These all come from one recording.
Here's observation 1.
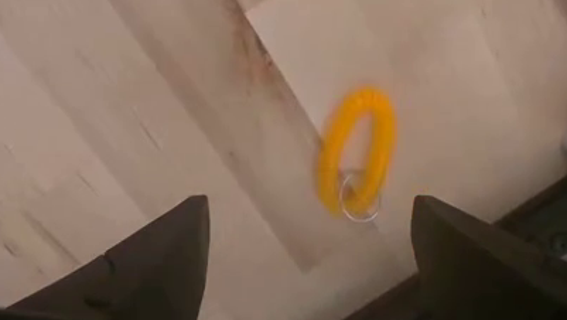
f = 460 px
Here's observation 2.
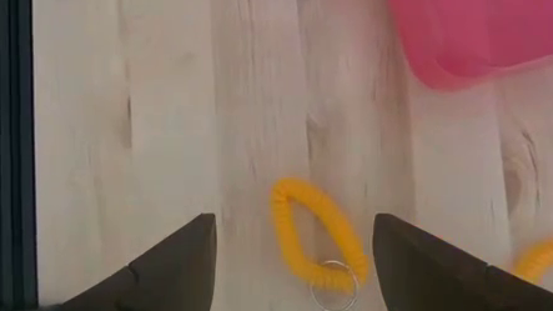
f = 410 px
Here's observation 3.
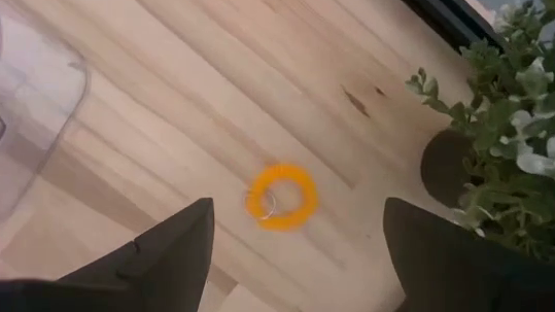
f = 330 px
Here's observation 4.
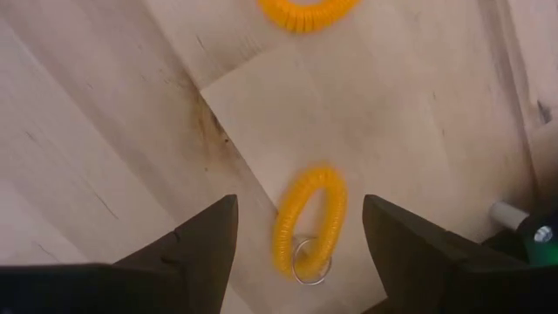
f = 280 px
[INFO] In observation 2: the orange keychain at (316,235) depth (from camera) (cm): 20
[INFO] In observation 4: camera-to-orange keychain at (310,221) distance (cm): 15
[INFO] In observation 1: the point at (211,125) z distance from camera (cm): 21
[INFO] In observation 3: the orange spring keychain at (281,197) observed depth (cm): 26
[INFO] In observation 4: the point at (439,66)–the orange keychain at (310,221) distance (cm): 10
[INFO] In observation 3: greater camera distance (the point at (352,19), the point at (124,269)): point at (352,19)
